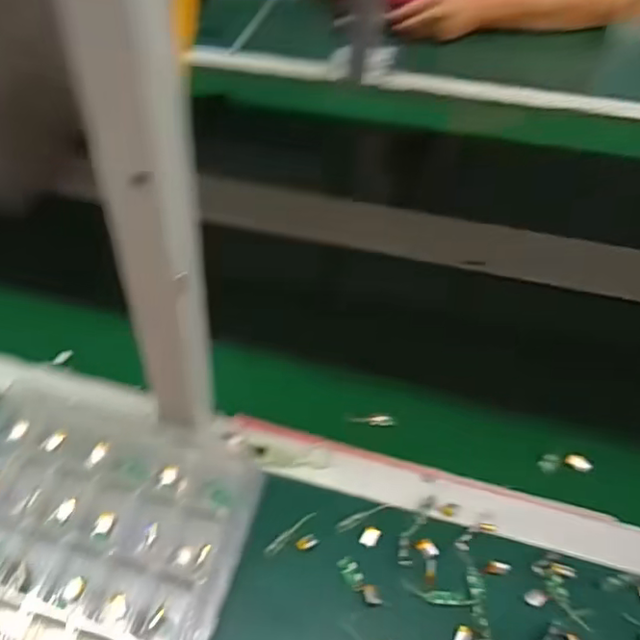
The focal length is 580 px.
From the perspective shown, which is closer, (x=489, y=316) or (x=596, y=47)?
(x=489, y=316)

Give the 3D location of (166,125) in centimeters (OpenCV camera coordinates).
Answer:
(-8.6, -10.3, 33.3)

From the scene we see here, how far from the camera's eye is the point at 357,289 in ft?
3.352

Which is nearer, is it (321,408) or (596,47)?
(321,408)

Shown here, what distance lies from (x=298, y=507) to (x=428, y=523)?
0.364 ft

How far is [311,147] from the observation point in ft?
3.321

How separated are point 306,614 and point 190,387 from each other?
8.07 inches

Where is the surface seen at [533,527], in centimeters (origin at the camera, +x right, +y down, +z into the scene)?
(18.2, 18.1, 51.1)

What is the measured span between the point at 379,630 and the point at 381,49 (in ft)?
2.874

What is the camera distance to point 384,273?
39.75 inches

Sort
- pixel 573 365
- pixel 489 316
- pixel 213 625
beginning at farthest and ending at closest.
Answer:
pixel 489 316 → pixel 573 365 → pixel 213 625

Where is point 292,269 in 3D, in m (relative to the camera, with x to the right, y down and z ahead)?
(-0.052, -0.078, 1.025)

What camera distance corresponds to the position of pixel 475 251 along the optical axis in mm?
956

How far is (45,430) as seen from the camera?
475 millimetres

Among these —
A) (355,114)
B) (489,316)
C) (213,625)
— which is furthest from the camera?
(355,114)

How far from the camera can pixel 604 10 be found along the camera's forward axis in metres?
1.108

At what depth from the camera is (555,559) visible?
1.569 feet

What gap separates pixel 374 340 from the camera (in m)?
1.008

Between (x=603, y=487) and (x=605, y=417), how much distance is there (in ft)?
0.301

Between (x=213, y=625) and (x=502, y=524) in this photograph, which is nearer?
(x=213, y=625)

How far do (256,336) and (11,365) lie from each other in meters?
0.493

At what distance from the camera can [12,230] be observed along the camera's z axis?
77.5 centimetres

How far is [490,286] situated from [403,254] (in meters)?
0.144
